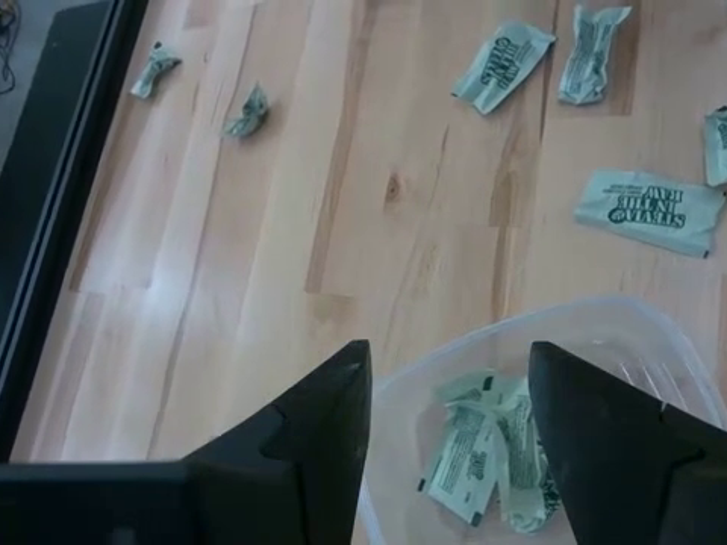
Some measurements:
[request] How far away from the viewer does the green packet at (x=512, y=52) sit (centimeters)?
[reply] 27.7
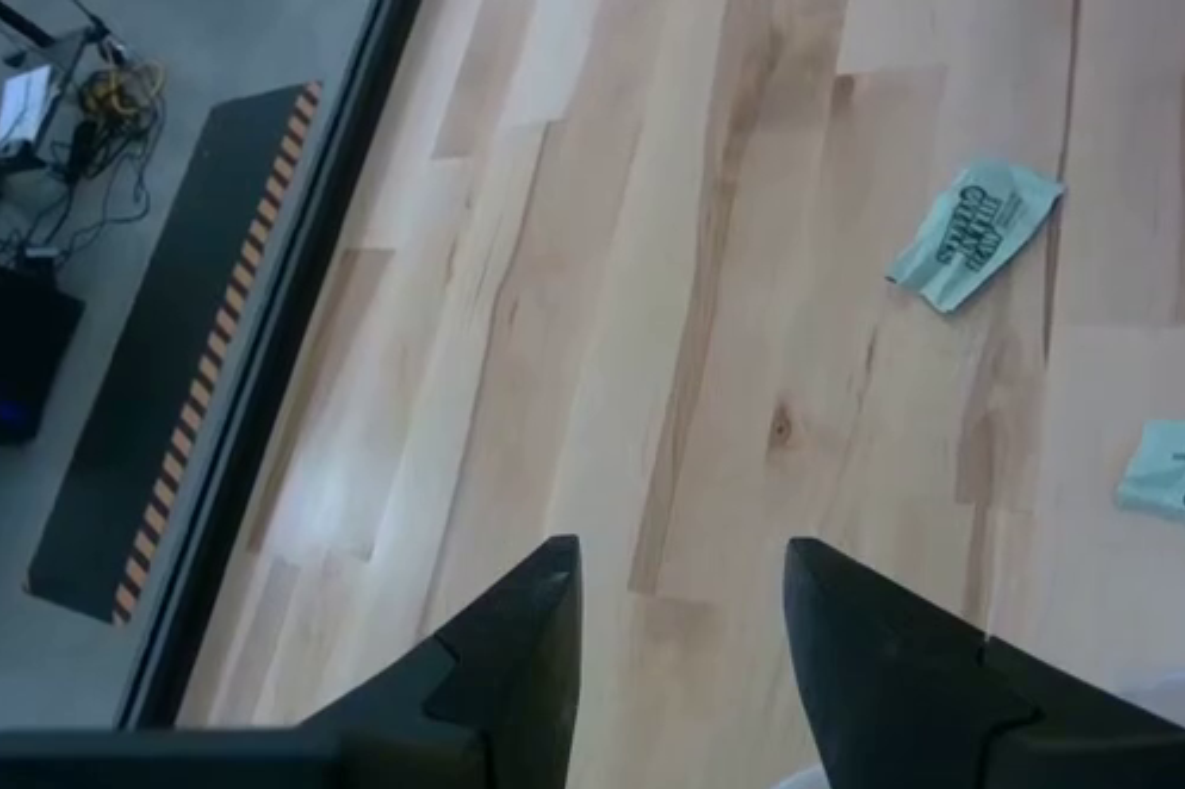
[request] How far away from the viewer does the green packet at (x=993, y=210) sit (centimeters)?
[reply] 26.4
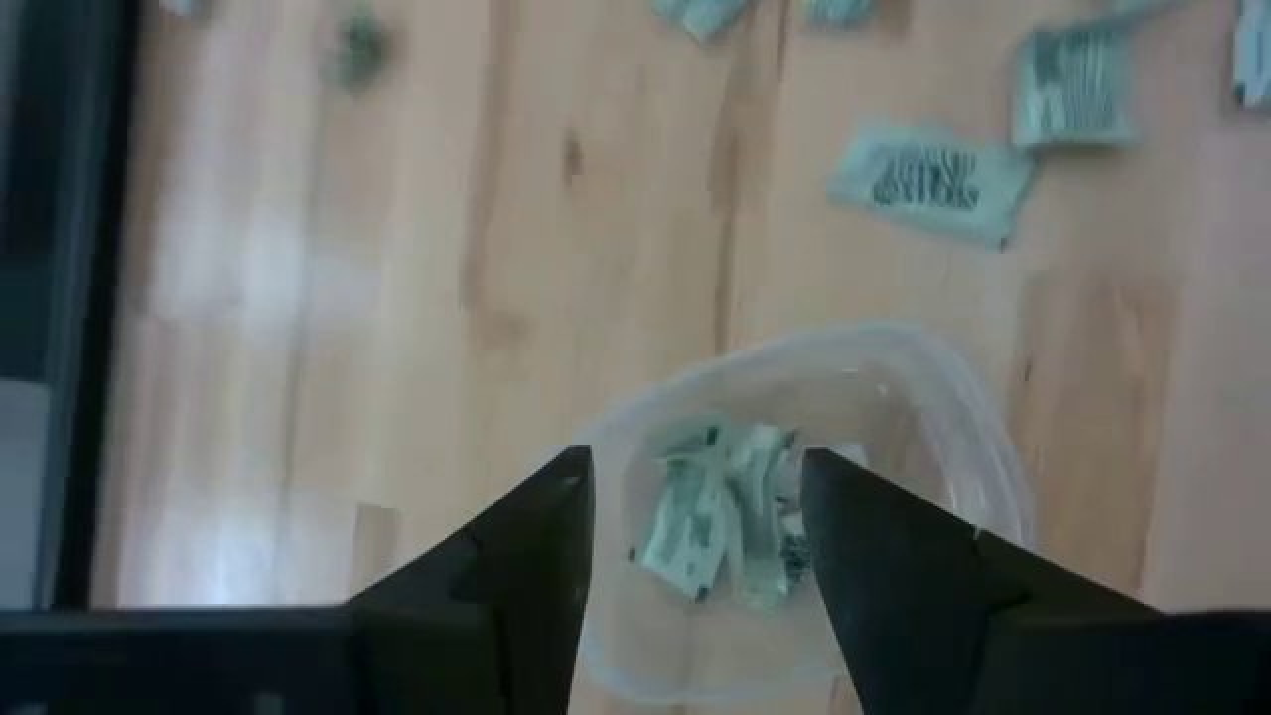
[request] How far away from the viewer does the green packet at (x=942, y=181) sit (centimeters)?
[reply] 21.5
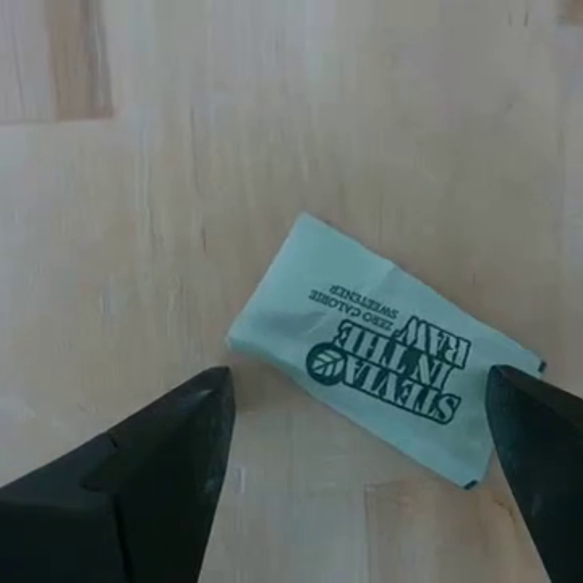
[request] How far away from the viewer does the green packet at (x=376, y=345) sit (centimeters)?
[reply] 10.4
